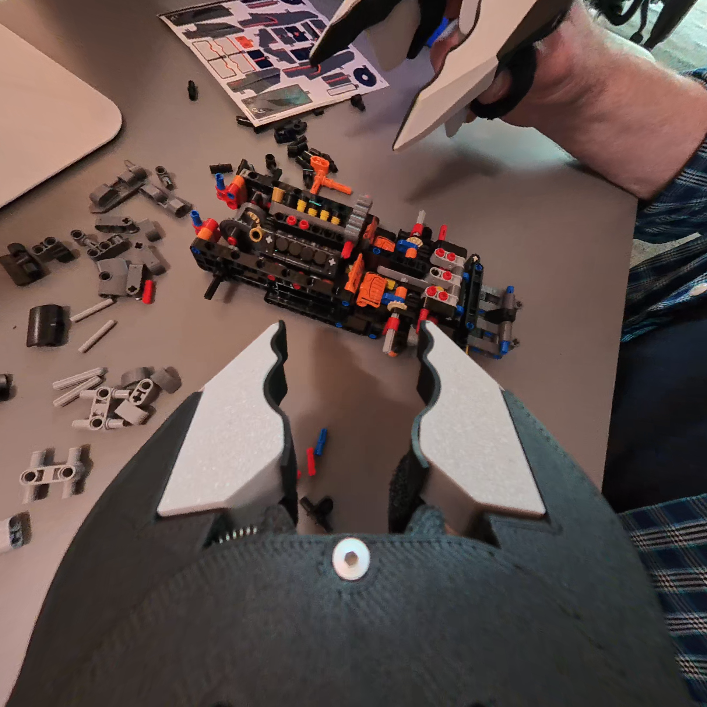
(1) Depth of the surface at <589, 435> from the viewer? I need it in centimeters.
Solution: I'd estimate 21 centimeters.
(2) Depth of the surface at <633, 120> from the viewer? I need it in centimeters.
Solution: I'd estimate 25 centimeters.
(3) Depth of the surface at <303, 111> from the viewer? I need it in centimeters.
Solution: I'd estimate 26 centimeters.
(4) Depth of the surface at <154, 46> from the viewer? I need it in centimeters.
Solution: I'd estimate 26 centimeters.
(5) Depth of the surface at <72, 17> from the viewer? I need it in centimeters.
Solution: I'd estimate 25 centimeters.
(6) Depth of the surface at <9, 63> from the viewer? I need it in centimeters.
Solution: I'd estimate 22 centimeters.
